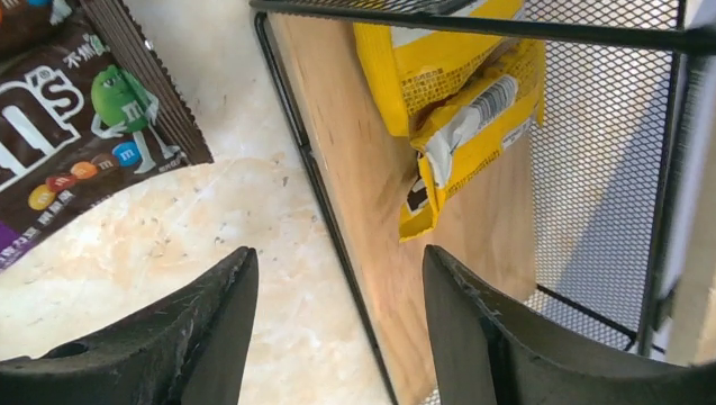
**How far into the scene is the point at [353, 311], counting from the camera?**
29.5 centimeters.

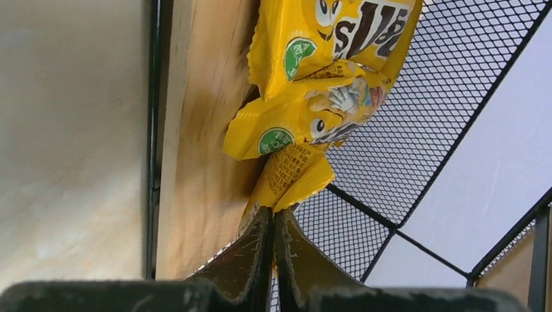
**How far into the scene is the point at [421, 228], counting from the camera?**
38.3 centimeters.

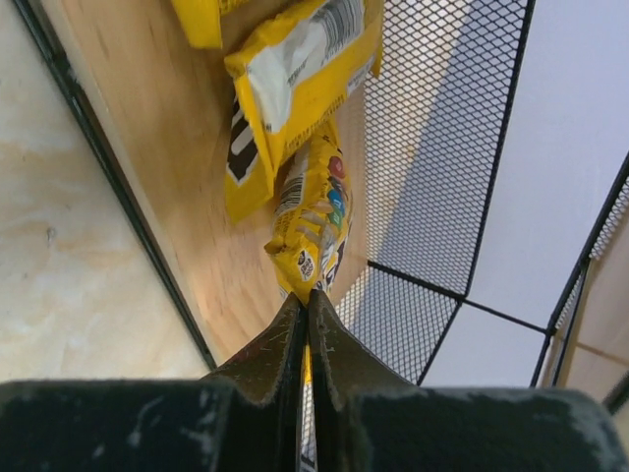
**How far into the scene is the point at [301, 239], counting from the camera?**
13.9 centimeters.

